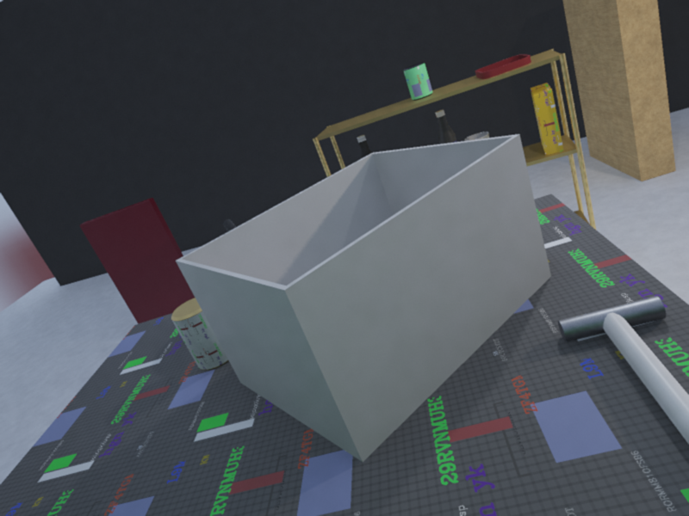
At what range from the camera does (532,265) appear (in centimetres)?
70.1

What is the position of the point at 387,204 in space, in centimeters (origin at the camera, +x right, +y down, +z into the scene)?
(7.9, -10.0, 91.6)

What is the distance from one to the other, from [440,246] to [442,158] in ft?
0.782

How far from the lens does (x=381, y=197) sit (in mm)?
907

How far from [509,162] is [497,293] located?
17.4 centimetres

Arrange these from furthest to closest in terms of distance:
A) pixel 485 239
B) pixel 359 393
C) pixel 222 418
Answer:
pixel 222 418 > pixel 485 239 > pixel 359 393

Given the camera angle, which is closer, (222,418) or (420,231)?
(420,231)

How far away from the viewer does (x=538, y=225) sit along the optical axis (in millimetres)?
701

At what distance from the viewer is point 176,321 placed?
807mm

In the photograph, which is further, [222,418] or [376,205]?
[376,205]

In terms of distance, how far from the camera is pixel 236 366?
0.740 metres

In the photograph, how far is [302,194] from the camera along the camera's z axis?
803 millimetres

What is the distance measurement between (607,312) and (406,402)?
0.837ft

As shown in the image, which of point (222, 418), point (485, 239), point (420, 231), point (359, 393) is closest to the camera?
point (359, 393)

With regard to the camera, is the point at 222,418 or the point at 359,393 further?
the point at 222,418

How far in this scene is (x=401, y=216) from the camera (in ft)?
1.764

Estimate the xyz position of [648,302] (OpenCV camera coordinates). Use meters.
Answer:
(0.347, 0.051, 0.564)

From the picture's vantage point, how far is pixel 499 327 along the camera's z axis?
2.179 ft

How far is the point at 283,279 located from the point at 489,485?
1.470 ft

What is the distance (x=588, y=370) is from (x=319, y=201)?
473mm

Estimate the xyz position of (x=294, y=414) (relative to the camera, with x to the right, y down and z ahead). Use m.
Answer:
(-0.065, 0.202, 0.637)

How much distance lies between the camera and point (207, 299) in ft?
2.195

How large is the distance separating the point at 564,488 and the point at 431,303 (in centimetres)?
22.9
